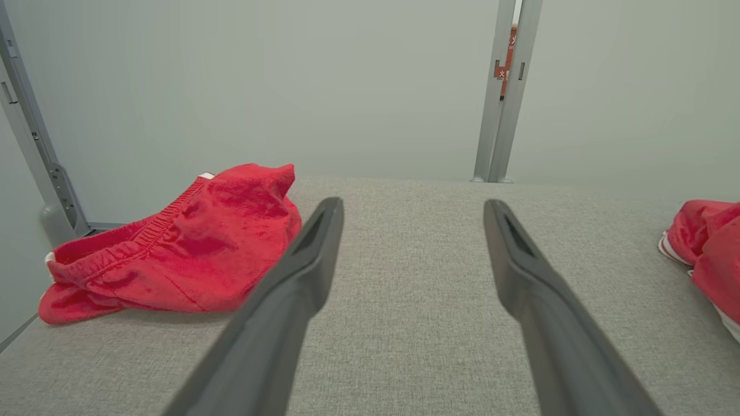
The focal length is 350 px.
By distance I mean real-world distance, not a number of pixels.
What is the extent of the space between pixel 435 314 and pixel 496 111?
57.0 centimetres

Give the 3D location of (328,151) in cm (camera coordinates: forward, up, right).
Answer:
(78.4, 12.6, -9.0)

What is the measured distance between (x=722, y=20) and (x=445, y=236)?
2.500 ft

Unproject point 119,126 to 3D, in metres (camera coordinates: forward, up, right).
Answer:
(0.792, 0.179, -0.546)

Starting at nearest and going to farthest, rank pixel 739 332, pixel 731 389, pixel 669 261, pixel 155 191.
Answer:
pixel 731 389
pixel 739 332
pixel 669 261
pixel 155 191

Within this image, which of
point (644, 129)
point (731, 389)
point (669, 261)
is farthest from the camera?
point (644, 129)

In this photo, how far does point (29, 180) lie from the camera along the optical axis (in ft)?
2.009

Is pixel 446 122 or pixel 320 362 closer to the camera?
pixel 320 362

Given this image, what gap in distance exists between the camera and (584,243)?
340mm

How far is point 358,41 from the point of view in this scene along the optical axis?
0.667 metres

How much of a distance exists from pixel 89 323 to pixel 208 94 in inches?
22.64

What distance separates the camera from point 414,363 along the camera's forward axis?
0.776ft

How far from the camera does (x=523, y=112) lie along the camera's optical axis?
0.707m

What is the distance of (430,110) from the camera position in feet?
2.367

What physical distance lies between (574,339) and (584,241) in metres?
0.337

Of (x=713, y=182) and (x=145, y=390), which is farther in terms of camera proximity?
(x=713, y=182)

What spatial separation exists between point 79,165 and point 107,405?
0.837 m

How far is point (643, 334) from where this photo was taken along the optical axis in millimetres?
245

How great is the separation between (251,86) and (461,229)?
567 millimetres

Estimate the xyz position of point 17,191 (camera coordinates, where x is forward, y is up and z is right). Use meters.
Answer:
(0.596, 0.027, -0.576)

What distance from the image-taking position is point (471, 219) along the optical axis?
38.1 centimetres

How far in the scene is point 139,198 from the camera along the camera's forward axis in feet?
2.884

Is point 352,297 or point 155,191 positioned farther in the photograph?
point 155,191
